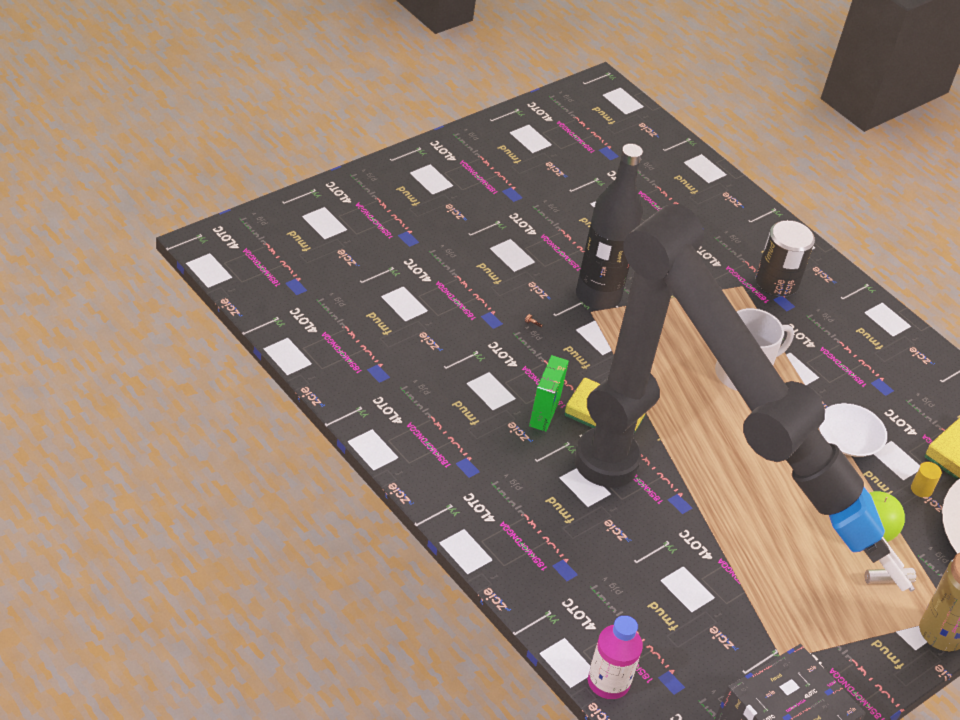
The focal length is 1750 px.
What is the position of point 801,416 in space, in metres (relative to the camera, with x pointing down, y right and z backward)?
(0.071, 0.402, -2.195)

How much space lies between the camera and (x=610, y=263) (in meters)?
2.77

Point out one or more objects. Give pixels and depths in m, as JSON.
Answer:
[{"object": "bowl", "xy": [853, 430], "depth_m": 2.714}, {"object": "bottle", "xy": [610, 235], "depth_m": 2.729}]

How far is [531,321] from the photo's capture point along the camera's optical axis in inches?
109.89

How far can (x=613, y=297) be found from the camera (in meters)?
2.83

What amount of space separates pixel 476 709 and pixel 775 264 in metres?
0.98

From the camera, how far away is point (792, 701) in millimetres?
2249

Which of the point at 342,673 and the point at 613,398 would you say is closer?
the point at 613,398

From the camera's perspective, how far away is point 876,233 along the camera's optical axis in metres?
4.28

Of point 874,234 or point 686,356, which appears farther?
point 874,234

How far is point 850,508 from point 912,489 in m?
0.45

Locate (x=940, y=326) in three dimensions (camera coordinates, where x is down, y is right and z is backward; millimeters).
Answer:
(-78, 1069, -4071)

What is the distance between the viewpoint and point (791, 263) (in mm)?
2858

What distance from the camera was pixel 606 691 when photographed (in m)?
2.31

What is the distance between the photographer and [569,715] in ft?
10.52

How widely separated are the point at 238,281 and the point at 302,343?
16.7 cm

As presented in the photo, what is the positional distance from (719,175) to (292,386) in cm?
93.3

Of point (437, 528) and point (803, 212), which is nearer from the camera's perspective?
point (437, 528)
